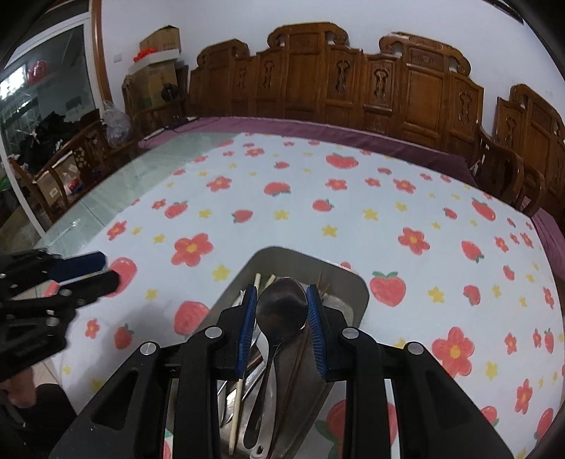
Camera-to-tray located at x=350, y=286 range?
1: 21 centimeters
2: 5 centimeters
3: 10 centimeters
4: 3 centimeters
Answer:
1
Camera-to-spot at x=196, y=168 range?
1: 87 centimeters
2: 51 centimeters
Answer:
2
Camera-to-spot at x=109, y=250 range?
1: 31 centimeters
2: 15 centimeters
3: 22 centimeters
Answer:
1
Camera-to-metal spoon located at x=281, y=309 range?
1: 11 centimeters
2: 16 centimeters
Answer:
1
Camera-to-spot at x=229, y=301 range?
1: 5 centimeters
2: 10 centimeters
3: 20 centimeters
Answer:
3
